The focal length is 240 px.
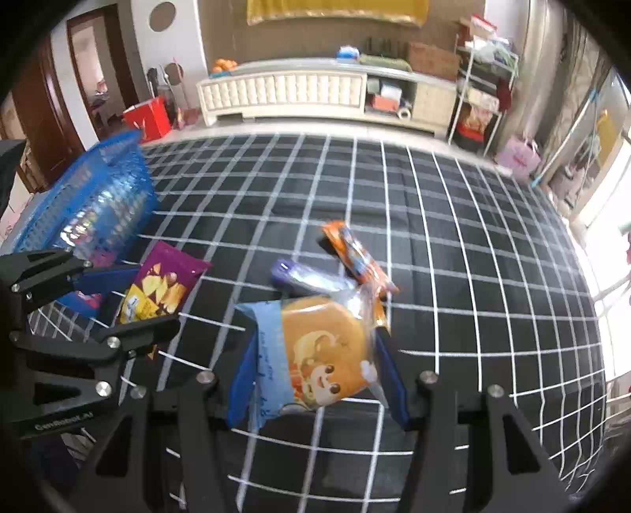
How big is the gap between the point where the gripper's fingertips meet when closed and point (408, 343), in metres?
0.117

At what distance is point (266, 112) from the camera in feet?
4.409

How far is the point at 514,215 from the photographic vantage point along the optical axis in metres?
0.303

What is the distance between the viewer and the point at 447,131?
49.37 inches

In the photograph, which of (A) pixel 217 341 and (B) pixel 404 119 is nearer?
(A) pixel 217 341

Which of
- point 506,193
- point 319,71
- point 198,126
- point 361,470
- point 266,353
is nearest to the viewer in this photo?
point 266,353

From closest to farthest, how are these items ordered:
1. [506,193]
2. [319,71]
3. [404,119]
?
[506,193] < [319,71] < [404,119]

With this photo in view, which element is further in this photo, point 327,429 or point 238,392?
point 327,429

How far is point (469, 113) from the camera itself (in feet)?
3.426

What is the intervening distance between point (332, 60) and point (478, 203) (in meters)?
1.404

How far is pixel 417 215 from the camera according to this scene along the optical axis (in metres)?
0.293

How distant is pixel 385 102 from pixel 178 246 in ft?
4.875

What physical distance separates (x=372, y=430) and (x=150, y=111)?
2.162 meters

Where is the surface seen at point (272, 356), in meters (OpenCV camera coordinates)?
(-0.019, 0.038, 0.099)

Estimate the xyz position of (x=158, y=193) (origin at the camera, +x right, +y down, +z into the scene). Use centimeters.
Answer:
(-27.0, -12.7, 33.4)

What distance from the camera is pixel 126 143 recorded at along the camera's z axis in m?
0.200

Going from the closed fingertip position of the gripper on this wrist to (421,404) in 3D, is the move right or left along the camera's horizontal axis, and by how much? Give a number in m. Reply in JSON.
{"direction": "right", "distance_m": 0.033}

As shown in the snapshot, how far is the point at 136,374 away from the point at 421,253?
34.2cm

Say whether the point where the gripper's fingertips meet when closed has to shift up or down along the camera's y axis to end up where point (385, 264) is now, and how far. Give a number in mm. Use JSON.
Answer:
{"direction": "up", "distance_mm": 41}

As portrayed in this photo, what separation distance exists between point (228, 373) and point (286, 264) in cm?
15.5

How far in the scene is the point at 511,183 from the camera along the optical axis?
14.04 inches

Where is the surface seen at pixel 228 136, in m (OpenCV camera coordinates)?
(-0.183, -0.274, 0.427)

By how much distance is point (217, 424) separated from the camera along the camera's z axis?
6.1 centimetres

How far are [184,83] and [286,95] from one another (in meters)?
1.054

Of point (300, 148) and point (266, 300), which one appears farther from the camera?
point (300, 148)

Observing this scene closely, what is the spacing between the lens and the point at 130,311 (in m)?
0.128

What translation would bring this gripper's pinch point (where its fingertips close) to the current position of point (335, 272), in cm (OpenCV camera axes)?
(1.7, -3.2, 11.7)
